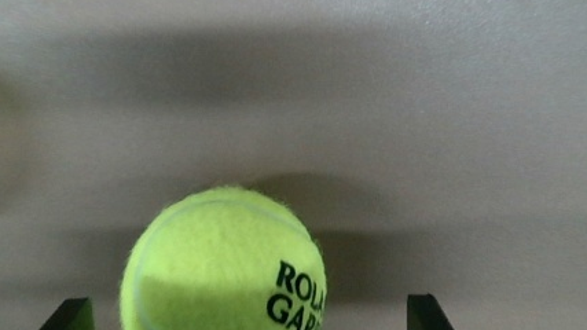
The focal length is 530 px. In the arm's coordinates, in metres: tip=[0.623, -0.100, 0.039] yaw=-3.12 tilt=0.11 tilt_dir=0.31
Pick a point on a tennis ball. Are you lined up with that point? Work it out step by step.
Tennis ball: at (223, 285)
Where the gripper would land: (251, 308)
Gap right in the image: about -0.008 m
Gap up in the image: about 0.010 m
Image right, in the arm's axes = (cos(yaw), sin(yaw)) = (cos(-3.12), sin(-3.12)) = (-1.000, -0.022)
Image up, in the arm's axes = (-sin(yaw), cos(yaw)) = (0.022, -1.000)
Move = gap right * image right + gap up * image up = -0.008 * (-1.000, -0.022) + 0.010 * (0.022, -1.000) = (0.008, -0.010) m
Goal = tip + move = (0.623, -0.100) + (0.008, -0.010) = (0.631, -0.110) m
Length of the move = sqrt(0.008^2 + (-0.010)^2) = 0.013 m
Lined up (within 0.02 m)? 0.013 < 0.02, so yes
